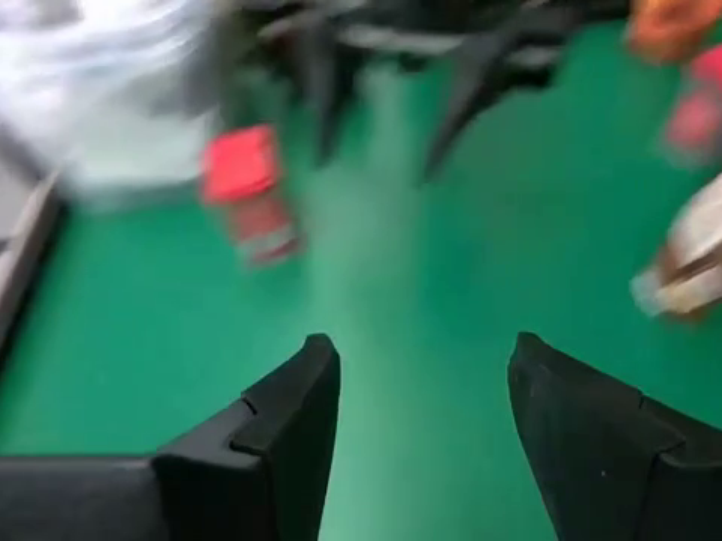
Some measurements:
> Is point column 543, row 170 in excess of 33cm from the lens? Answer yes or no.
Yes
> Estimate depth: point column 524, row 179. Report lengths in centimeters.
41.7cm
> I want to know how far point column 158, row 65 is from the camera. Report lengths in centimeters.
34.4cm
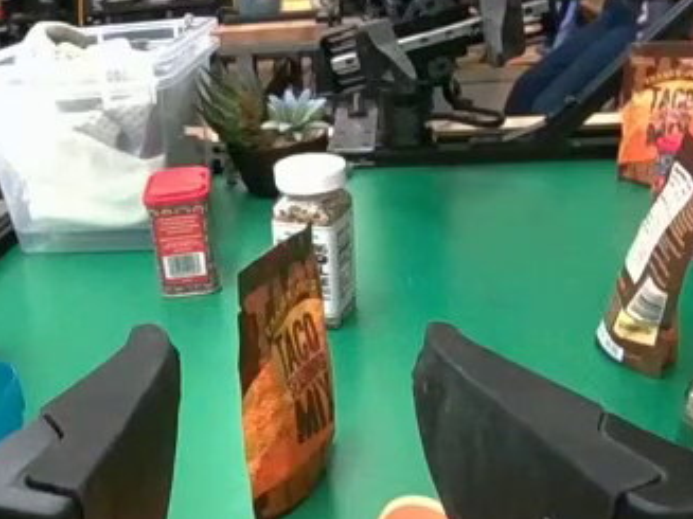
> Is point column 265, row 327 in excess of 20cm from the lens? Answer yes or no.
Yes
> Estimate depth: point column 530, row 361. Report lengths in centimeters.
43.1cm
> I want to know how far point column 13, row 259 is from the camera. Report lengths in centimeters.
59.7cm
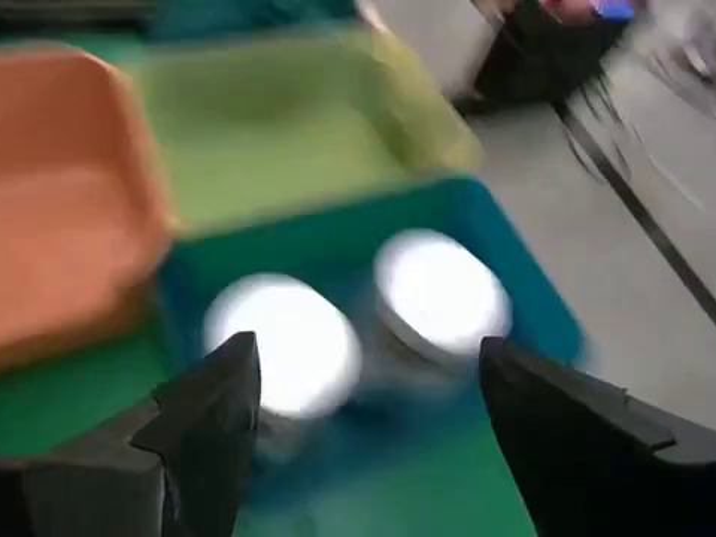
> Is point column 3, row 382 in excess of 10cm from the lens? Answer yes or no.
Yes
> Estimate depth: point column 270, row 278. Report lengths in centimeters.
28.2cm
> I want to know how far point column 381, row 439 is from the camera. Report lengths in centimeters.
25.6cm
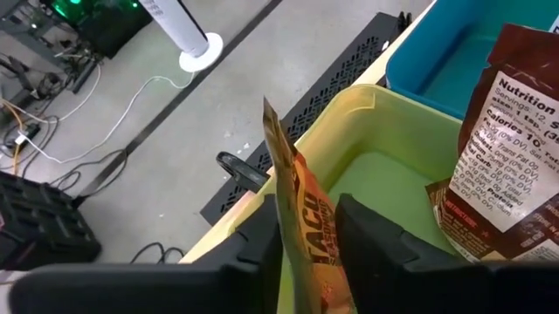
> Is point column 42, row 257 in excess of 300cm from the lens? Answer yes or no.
No
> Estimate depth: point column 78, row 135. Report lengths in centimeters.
177.2cm
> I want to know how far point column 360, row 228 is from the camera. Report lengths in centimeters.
7.8cm
